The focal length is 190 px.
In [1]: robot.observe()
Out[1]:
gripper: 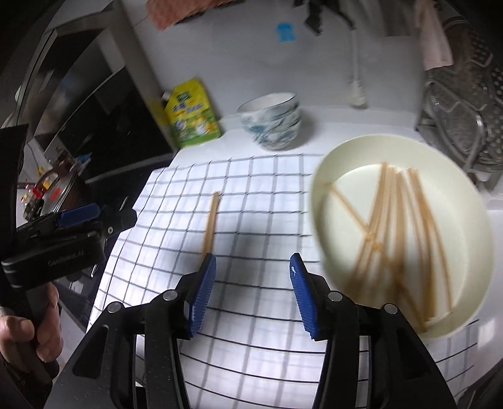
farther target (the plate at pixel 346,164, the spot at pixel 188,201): the spot at pixel 188,201
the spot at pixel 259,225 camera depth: 29.5 cm
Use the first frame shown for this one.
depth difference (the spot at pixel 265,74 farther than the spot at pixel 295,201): 5.1 cm
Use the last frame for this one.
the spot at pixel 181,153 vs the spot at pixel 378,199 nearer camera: the spot at pixel 378,199
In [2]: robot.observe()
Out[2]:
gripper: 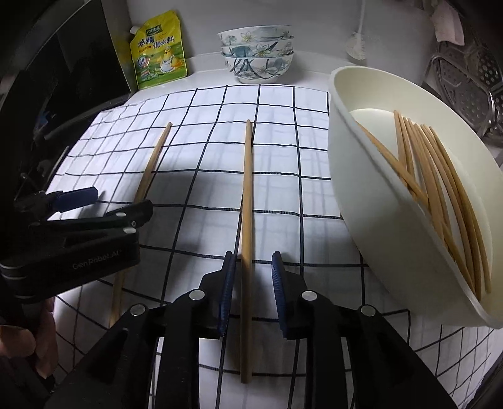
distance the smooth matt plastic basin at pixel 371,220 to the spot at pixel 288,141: 13.0 cm
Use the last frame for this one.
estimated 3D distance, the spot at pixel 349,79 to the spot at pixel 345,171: 12.5 cm
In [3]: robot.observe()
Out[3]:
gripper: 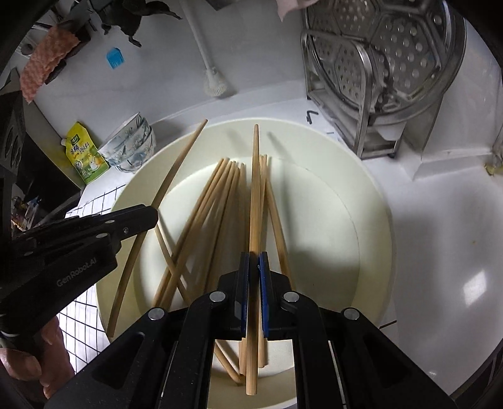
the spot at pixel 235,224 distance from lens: 20.9 cm
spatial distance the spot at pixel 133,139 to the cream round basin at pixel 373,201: 37.1 cm
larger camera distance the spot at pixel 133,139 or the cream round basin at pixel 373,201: the spot at pixel 133,139
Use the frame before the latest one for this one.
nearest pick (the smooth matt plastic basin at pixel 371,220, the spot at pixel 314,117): the smooth matt plastic basin at pixel 371,220
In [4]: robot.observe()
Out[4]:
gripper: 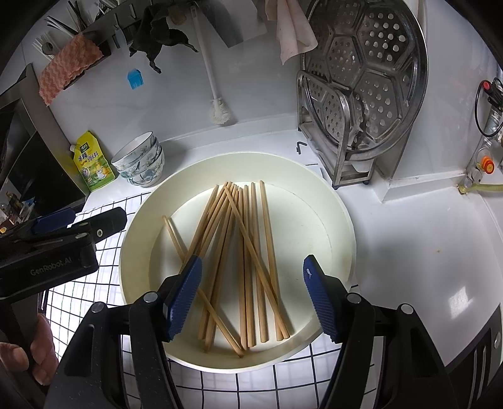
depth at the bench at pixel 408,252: 22.8 cm
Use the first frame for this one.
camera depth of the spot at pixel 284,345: 18.9 cm
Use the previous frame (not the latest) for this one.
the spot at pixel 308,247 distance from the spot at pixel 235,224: 8.1 cm
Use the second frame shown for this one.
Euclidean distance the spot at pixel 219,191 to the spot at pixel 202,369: 13.9 cm
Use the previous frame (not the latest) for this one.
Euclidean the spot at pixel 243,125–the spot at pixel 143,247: 20.2 cm
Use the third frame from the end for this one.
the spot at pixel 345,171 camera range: 10.5 cm
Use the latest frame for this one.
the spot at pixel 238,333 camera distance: 19.2 cm
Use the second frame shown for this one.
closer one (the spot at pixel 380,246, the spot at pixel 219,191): the spot at pixel 380,246
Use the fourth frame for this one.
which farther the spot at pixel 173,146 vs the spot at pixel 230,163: the spot at pixel 173,146
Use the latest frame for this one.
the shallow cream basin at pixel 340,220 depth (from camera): 21.3 cm
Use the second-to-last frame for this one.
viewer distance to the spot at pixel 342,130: 25.5 cm
